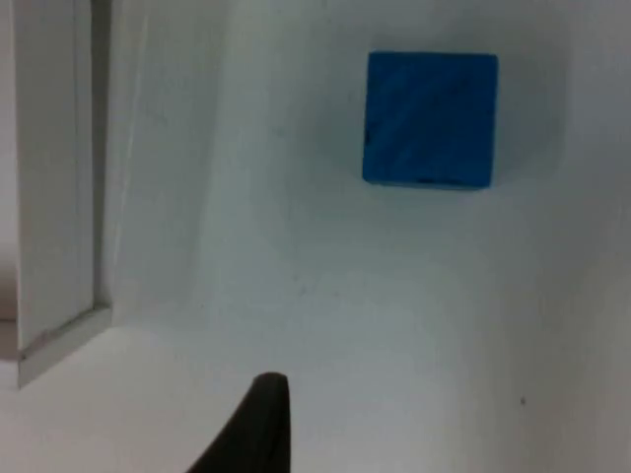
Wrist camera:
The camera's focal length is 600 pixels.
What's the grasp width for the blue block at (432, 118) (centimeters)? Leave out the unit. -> 5.0
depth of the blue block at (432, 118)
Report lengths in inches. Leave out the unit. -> 9.2
